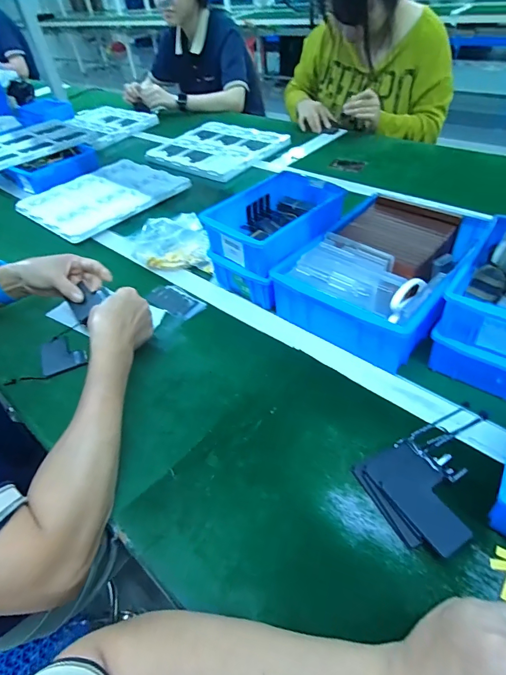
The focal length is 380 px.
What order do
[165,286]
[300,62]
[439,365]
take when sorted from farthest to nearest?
[300,62] > [165,286] > [439,365]

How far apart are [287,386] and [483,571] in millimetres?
258

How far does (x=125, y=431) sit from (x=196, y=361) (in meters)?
0.14

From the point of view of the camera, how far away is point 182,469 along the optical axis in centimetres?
41.2

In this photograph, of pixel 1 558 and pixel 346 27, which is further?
pixel 346 27

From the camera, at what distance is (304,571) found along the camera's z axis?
33.5cm

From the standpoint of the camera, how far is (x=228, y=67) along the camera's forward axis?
140.3cm

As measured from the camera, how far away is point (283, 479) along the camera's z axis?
0.39 metres

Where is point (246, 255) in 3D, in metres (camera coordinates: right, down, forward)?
(-0.009, -0.117, 0.546)

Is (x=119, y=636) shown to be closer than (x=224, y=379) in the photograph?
Yes

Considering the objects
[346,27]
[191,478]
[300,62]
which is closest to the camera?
[191,478]

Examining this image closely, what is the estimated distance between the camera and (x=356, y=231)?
0.60m

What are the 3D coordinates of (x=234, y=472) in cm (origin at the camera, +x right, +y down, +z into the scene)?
(-2.0, 14.2, 40.3)

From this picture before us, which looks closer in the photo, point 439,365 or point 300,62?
point 439,365

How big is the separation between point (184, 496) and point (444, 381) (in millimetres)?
329

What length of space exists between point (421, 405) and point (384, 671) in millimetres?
271

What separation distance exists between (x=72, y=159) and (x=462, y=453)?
1.16m

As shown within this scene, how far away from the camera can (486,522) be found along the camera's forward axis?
0.35 metres

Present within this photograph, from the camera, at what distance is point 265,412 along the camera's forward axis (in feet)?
1.49

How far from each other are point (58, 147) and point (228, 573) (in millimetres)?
1181

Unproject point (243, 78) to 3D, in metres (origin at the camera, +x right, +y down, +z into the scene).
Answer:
(-0.039, -1.000, 1.478)

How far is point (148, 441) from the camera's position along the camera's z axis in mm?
435

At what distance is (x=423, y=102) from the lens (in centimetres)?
112.8
